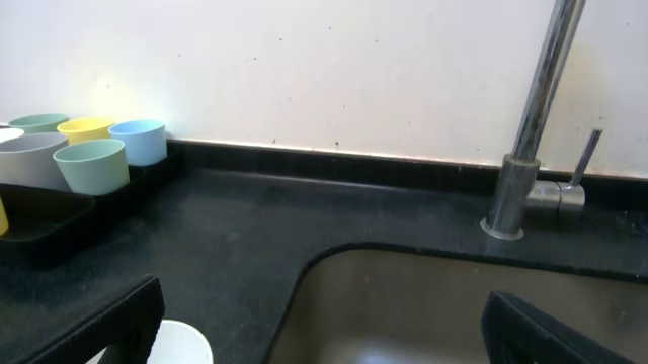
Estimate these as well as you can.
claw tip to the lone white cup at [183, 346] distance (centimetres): 19.4
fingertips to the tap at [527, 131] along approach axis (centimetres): 26.5
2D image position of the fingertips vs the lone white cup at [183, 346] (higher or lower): higher
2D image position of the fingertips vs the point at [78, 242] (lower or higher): lower
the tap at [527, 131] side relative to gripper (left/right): right
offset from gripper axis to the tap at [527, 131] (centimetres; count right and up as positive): 20.9, -3.8
